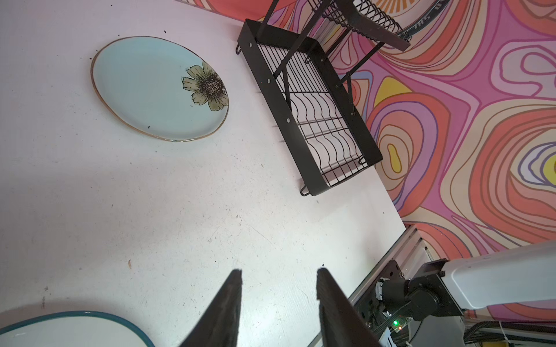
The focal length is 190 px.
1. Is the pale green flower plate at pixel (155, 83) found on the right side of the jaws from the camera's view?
no
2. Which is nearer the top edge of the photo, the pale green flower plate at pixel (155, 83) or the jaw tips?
the pale green flower plate at pixel (155, 83)
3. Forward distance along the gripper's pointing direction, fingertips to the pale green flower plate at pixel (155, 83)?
30.2 cm
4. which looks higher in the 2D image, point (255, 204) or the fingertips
point (255, 204)
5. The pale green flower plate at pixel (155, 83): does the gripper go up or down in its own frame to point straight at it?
up
